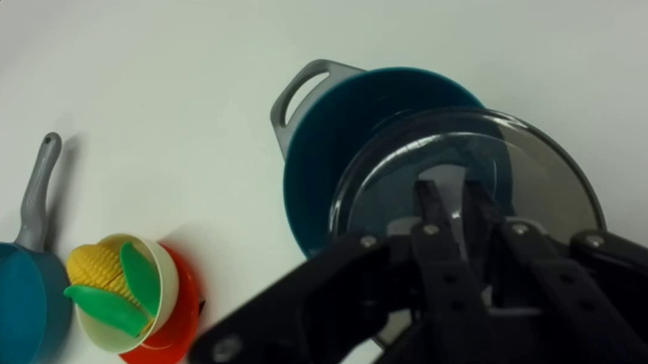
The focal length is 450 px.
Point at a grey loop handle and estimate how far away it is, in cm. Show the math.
Position in the image: (341, 72)
Edge pixels: (274, 134), (340, 62)
Size in pixels = √((340 - 274)² + (134 - 62)²) = 98 px
Real size ≈ 5.1 cm
Depth = focal length · real size / size in pixels = 450 · 5.1 / 98 = 23.4 cm
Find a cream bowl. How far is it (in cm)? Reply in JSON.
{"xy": [169, 279], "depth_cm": 30.9}
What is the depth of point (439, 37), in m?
0.292
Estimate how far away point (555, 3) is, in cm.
27.0
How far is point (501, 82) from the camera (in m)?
0.277
